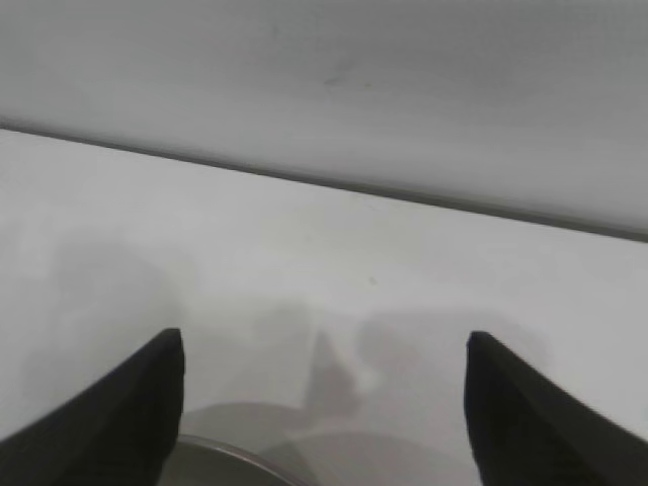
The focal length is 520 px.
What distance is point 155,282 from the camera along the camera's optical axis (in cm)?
34.8

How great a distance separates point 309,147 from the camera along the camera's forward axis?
36.6 centimetres

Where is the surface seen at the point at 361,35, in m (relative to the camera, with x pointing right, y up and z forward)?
(0.017, 0.099, 0.262)

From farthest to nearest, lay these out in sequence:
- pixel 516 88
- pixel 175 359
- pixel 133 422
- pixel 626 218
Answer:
pixel 626 218
pixel 516 88
pixel 175 359
pixel 133 422

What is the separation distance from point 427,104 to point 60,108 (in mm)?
308

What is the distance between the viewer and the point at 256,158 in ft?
1.30

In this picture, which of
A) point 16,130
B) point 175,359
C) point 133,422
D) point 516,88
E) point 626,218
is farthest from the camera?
point 16,130

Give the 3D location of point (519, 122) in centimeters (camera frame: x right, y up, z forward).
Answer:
(10.4, 6.0, 28.3)

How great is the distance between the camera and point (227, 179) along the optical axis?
37.2cm

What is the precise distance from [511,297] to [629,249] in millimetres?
71

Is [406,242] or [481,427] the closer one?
[481,427]

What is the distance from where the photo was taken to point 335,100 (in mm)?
315

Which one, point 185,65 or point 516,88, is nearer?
point 516,88

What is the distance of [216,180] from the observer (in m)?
0.37

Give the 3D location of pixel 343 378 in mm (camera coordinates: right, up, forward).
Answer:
(9, -84, 300)

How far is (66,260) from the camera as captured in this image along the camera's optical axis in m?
0.37

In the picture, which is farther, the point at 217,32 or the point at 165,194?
the point at 165,194

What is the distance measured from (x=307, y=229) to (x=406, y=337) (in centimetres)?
9.6

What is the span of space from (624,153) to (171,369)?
26.6 centimetres

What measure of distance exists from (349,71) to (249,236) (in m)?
0.13

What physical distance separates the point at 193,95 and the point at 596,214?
10.77 inches

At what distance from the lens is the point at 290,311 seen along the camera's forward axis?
322 mm

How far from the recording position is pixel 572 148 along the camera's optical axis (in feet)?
0.95
